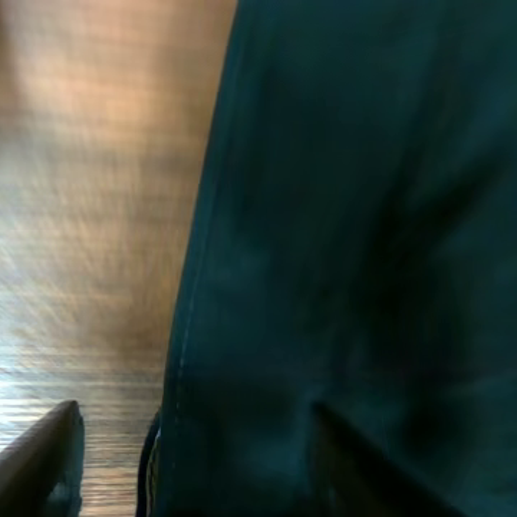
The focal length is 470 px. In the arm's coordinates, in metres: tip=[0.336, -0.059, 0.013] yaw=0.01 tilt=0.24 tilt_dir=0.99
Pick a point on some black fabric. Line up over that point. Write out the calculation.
Black fabric: pixel (430, 162)
Going straight down, the gripper lands at: (183, 370)
Error right in the picture ≈ 0.060 m
Error up in the picture ≈ 0.051 m
Picture right, in the arm's axes = (cos(yaw), sin(yaw)) = (cos(0.01), sin(0.01)) = (1.000, 0.010)
Picture up, in the arm's axes = (-sin(yaw), cos(yaw)) = (-0.010, 1.000)
Move = error right × picture right + error up × picture up = 0.060 × (1.000, 0.010) + 0.051 × (-0.010, 1.000) = (0.059, 0.052) m
New position = tip + move = (0.336, -0.059) + (0.059, 0.052) = (0.395, -0.007) m
Length of the move = √(0.059² + 0.052²) = 0.079 m
Lined up to begin with (within 0.02 m)? 0.079 ≥ 0.02, so no
